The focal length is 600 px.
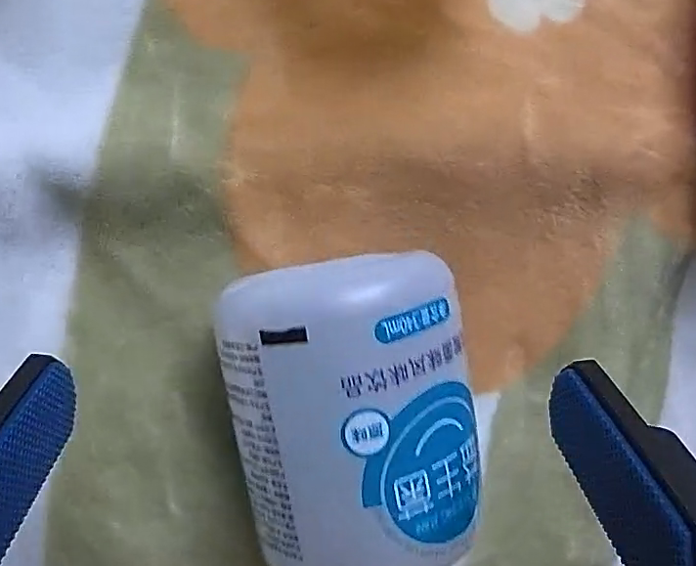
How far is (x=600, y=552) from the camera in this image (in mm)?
208

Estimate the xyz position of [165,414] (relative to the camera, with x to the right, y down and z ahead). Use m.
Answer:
(-0.052, 0.039, 0.166)

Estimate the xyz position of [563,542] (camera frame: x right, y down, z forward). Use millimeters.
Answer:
(80, 99, 201)

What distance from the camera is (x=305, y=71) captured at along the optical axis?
0.552 feet

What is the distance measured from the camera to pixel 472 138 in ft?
0.604

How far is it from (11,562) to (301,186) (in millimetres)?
152

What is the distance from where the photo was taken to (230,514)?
0.566 ft

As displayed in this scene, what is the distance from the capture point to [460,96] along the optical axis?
0.181 metres

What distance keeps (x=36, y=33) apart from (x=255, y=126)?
71 millimetres

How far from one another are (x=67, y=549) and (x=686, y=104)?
0.267 meters

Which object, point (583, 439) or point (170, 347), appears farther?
point (170, 347)

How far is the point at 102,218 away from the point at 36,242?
0.067ft

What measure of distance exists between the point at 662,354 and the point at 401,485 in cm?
13.2

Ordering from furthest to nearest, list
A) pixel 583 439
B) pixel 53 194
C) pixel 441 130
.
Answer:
pixel 441 130
pixel 53 194
pixel 583 439

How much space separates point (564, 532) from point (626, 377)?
6.1 centimetres

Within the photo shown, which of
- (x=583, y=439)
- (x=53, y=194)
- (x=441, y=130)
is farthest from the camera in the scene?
(x=441, y=130)

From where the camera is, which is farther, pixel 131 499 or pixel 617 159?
pixel 617 159

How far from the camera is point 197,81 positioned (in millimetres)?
160

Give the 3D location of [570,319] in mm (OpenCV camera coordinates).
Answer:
(76, 14, 198)

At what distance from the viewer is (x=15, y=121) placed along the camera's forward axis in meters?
0.146

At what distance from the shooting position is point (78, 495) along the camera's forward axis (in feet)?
0.522

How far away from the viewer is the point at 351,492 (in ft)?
0.423
